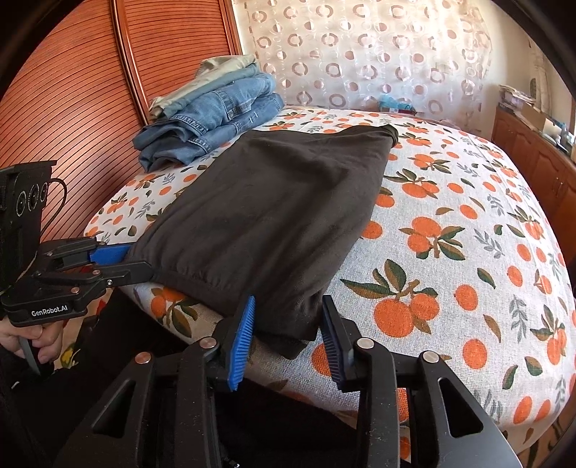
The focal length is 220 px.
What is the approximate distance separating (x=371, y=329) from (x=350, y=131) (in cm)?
25.3

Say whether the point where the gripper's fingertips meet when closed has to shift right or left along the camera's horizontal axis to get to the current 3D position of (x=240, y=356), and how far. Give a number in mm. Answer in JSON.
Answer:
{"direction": "left", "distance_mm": 19}

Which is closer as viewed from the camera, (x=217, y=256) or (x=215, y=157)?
(x=217, y=256)

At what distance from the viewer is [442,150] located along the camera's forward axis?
247 millimetres

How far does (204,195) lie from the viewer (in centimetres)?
21.2

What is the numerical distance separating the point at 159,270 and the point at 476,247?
0.860ft

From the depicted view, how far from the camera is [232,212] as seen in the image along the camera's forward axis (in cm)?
18.4

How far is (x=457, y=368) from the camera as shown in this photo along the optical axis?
8.4 cm

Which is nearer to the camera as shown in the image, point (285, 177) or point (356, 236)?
point (356, 236)

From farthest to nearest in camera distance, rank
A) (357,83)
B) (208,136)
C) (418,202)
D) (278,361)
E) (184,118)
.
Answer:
(357,83) > (208,136) > (184,118) > (418,202) > (278,361)

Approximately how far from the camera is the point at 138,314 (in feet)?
0.544

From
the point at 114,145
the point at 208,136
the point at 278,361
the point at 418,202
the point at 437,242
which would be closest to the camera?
the point at 278,361

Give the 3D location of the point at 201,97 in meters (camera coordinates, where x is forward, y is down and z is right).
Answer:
(0.284, -0.241, -0.139)

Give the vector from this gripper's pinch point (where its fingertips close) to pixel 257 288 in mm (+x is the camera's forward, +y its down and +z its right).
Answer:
(3, -10, -19)

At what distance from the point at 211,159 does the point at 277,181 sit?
6.73 inches

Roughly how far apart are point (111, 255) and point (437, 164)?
38.2cm

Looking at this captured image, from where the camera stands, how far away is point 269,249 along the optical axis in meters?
0.149

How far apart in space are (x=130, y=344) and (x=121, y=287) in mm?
61

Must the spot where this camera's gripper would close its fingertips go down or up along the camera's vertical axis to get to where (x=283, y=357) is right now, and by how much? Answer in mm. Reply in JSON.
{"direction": "down", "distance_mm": 26}

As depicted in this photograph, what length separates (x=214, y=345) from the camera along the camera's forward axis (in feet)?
0.243

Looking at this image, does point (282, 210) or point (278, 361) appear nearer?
point (278, 361)

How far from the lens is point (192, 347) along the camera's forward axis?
72mm

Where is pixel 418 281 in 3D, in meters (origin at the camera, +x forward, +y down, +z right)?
(0.130, 0.024, 0.089)

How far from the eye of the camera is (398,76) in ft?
4.396

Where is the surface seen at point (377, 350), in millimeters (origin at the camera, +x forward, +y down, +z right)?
(70, 38, 33)

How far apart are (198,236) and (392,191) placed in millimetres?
184

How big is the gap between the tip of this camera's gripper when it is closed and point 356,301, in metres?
0.043
